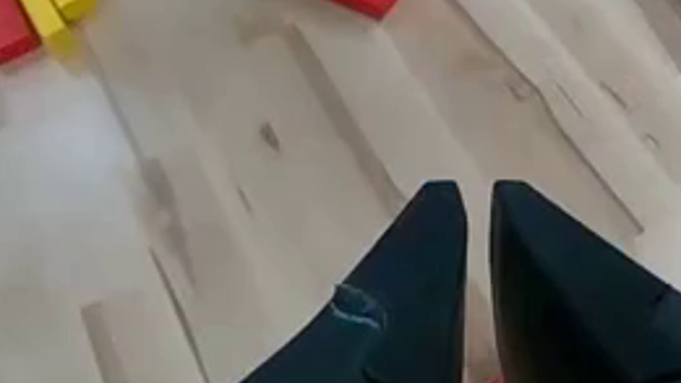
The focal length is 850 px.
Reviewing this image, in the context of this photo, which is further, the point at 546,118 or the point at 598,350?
the point at 546,118

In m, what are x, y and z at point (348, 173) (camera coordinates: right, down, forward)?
(0.005, -0.011, 0.477)

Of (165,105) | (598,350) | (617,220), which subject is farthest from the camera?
(165,105)

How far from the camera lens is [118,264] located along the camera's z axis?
46.9cm

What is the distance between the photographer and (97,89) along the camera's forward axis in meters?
0.520

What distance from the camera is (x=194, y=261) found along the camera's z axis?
46.5 centimetres

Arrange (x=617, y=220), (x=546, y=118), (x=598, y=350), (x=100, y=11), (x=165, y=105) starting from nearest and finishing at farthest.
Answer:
(x=598, y=350)
(x=617, y=220)
(x=546, y=118)
(x=165, y=105)
(x=100, y=11)

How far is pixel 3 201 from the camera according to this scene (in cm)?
49.2

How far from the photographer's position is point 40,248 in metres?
0.478

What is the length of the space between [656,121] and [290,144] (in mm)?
208

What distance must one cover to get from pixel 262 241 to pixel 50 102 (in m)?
0.162

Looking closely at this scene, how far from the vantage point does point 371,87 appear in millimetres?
500

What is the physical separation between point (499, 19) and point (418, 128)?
9.2 centimetres

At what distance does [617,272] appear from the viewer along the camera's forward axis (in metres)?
0.078

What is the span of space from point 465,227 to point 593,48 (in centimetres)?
43.8

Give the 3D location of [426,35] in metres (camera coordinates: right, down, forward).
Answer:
(0.053, -0.096, 0.512)

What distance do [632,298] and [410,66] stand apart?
439mm

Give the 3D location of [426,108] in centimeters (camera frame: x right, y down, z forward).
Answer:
(5.1, -4.9, 49.0)

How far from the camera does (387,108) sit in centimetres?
49.3

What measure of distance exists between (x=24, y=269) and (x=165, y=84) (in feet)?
0.425

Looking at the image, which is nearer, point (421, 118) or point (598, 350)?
point (598, 350)

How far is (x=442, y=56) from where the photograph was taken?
0.504 metres

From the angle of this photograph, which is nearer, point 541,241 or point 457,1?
point 541,241
